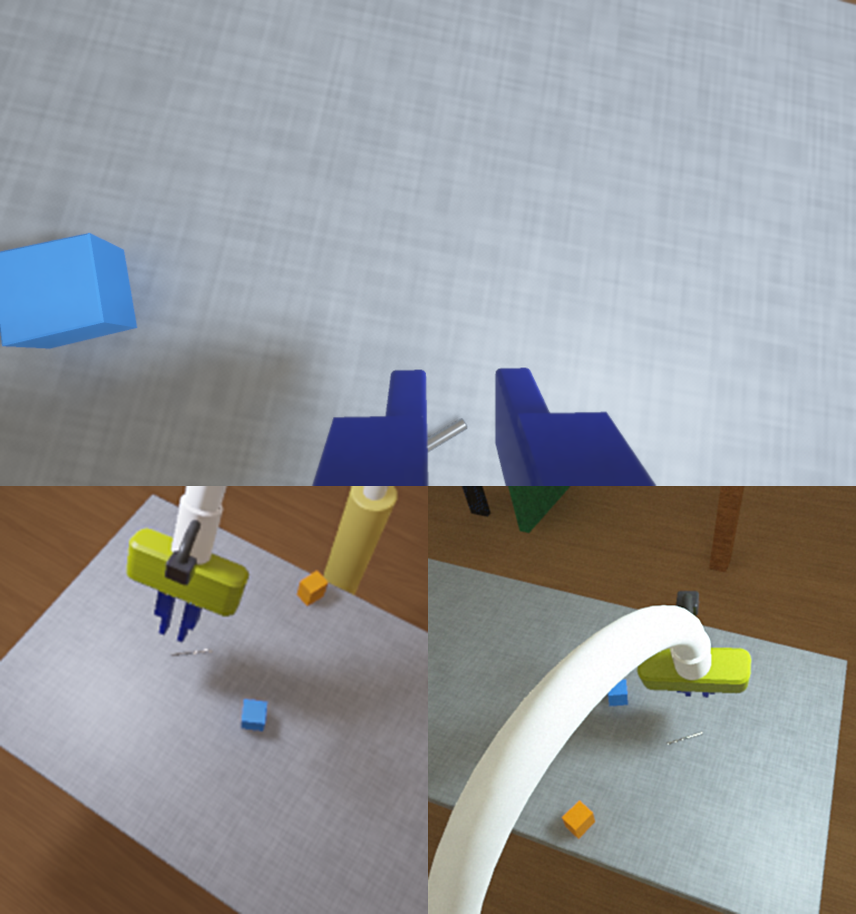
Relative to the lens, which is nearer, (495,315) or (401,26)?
(495,315)

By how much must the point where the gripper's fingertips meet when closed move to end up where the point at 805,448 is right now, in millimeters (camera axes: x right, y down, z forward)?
(181, 56, 125)

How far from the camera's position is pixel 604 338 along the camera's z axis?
288mm

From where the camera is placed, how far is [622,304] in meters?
0.293

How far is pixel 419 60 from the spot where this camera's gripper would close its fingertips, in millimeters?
203

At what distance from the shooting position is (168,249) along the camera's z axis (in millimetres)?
271

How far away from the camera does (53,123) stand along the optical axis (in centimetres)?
27.6

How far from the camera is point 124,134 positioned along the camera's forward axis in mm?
280

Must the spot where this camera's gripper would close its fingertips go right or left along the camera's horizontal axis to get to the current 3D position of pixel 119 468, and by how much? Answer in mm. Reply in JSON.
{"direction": "left", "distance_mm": 144}

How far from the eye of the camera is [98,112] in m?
0.280

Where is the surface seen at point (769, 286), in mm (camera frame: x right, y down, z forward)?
(182, 23, 305)

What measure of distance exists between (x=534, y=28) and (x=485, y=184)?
0.315 feet

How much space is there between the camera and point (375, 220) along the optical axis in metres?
0.286

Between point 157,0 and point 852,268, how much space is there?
15.61 inches

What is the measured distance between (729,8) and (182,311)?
13.57 inches

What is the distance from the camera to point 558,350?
0.932 feet

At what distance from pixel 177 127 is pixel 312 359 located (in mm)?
133

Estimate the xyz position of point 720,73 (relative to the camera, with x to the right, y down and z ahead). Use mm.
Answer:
(167, -97, 329)

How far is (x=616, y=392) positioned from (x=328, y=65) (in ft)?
0.727

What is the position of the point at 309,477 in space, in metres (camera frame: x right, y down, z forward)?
(-0.053, 0.105, 0.258)

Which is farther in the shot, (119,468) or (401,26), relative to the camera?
(401,26)

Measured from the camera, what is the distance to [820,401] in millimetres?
295

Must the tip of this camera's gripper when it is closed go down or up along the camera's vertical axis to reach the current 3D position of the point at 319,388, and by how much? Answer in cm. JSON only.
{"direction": "down", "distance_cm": 2.1}

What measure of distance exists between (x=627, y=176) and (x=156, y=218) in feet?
0.789
